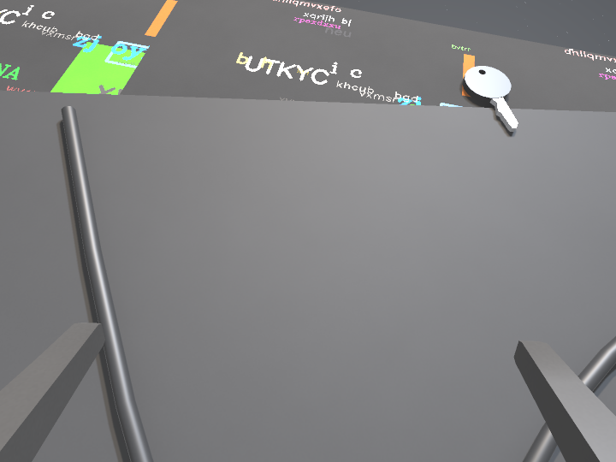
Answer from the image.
### Of the surface at (506, 116) and the surface at (451, 339), which is a longer way from the camera?
a: the surface at (451, 339) b: the surface at (506, 116)
b: the surface at (506, 116)

### Using depth, how far is the surface at (174, 310) from the key at (490, 91)?
a: 0.198 metres b: 0.419 metres
a: 0.198 metres

### Can you tell me which is farther away, the surface at (394, 396) or the key at (490, 91)?
a: the surface at (394, 396) b: the key at (490, 91)
b: the key at (490, 91)

